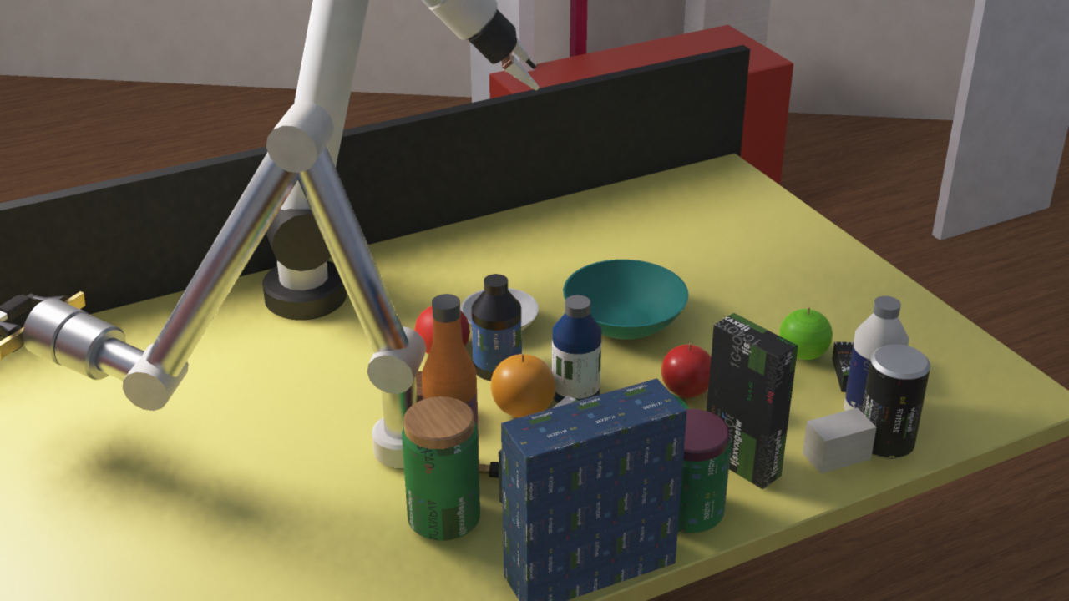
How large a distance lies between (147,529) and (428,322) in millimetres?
431

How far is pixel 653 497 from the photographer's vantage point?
134.8 cm

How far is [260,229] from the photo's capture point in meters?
1.395

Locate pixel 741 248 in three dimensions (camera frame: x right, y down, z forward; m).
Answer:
(0.301, -0.076, 1.960)

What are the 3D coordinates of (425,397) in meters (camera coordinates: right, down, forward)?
(-0.119, 0.106, 1.469)

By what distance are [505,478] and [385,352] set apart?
0.233m

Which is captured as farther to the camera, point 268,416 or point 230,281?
point 268,416

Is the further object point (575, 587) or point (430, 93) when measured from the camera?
point (430, 93)

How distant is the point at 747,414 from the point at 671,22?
9.884 ft

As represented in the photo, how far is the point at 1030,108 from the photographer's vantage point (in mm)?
3632

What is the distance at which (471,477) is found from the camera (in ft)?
4.638

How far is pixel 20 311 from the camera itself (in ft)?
5.143

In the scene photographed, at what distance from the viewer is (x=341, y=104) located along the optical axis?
1.686 m

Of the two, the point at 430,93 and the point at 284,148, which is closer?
the point at 284,148

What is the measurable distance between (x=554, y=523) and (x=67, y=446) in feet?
2.081

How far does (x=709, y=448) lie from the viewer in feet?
4.575

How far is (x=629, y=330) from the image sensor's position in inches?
67.35
